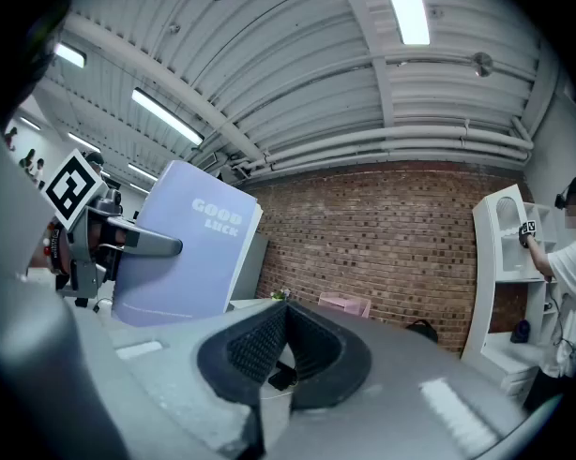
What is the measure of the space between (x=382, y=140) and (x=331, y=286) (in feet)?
5.56

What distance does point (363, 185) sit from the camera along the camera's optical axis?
4.784 ft

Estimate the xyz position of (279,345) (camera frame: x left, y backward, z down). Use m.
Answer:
(0.006, -0.084, 0.081)

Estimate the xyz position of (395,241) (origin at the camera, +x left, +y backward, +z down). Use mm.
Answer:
(-992, -1132, 102)

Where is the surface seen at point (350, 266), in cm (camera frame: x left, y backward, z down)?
(-60.2, -128.4, 35.2)

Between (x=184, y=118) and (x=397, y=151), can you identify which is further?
(x=184, y=118)

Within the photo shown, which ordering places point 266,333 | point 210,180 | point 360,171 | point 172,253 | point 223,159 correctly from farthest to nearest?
point 223,159 → point 360,171 → point 210,180 → point 172,253 → point 266,333

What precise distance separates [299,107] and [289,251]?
173.0 cm

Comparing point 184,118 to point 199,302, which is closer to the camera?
point 199,302

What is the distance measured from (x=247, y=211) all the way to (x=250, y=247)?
142.4 cm

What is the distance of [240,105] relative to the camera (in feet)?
4.64

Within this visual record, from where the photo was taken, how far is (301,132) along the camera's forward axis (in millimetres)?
1695

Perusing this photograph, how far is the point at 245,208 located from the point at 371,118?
1886mm

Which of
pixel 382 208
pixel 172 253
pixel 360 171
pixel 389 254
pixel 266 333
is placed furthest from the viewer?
pixel 360 171

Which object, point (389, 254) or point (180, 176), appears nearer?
point (180, 176)

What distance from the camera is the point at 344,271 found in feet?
4.26

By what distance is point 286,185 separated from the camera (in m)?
2.08

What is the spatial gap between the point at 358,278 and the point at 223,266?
4.327ft

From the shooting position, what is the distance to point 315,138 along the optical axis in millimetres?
1739

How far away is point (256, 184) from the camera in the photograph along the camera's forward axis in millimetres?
2498

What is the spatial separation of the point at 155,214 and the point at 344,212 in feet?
5.13

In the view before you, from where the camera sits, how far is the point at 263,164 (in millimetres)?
1950

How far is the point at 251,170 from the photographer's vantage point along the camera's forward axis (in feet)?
7.33
